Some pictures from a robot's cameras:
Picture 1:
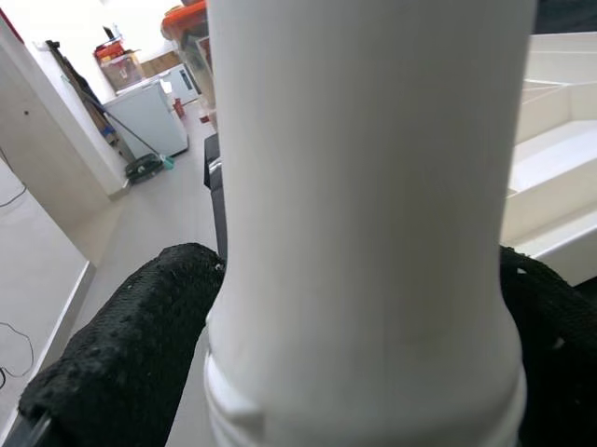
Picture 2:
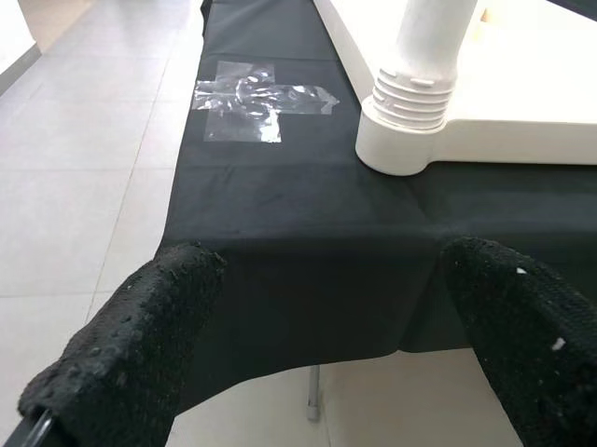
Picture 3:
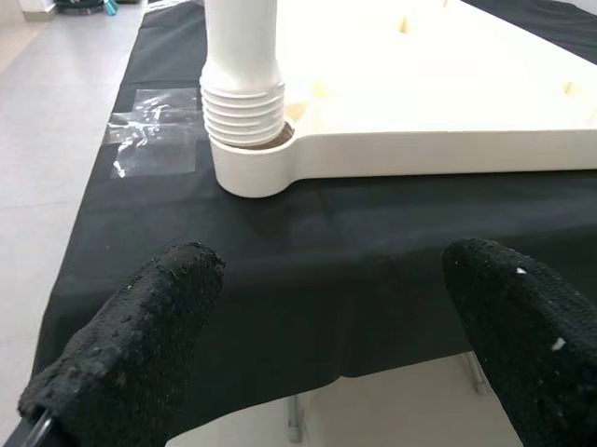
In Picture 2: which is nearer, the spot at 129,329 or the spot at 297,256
The nearer one is the spot at 129,329.
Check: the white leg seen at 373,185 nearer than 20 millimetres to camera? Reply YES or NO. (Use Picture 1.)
NO
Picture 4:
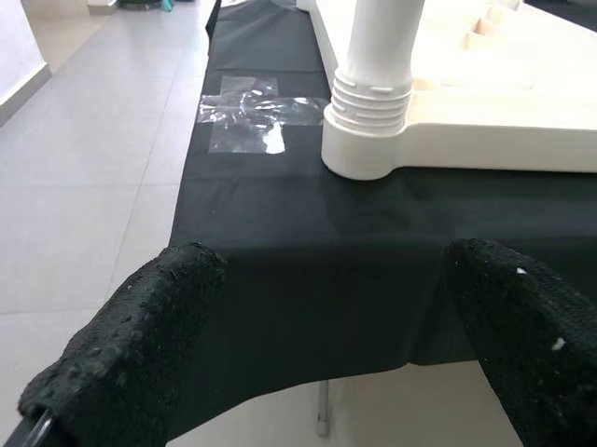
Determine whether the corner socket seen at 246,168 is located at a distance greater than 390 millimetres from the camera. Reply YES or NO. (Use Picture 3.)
NO
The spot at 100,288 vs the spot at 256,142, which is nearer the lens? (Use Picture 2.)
Closer: the spot at 256,142
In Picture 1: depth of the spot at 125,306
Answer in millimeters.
Estimated at 65 millimetres.
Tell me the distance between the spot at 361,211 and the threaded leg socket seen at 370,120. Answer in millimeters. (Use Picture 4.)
Approximately 59 millimetres.
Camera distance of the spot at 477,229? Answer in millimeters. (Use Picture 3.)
The depth is 248 millimetres.
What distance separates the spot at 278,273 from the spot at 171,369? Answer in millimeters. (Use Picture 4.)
Approximately 153 millimetres.
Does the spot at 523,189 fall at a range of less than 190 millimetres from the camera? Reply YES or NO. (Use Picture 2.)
NO
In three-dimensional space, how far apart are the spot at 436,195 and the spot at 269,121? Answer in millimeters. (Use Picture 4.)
approx 158 millimetres
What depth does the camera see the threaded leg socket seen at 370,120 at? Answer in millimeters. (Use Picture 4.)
245 millimetres or so.
